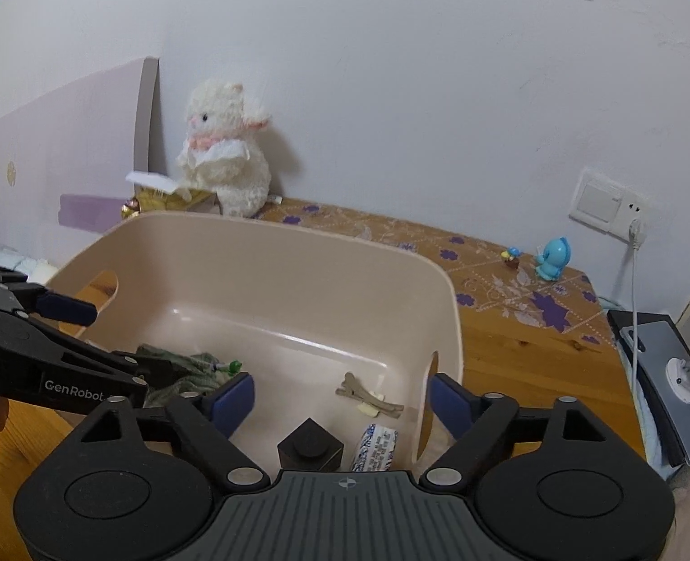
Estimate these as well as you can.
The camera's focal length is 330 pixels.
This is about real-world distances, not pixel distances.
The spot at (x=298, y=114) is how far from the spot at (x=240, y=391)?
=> Best guess: 51.3 centimetres.
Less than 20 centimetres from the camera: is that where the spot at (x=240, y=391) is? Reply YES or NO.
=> YES
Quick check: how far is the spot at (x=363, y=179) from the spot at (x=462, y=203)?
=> ~16.9 centimetres
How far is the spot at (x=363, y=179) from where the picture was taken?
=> Maybe 55.1 centimetres.
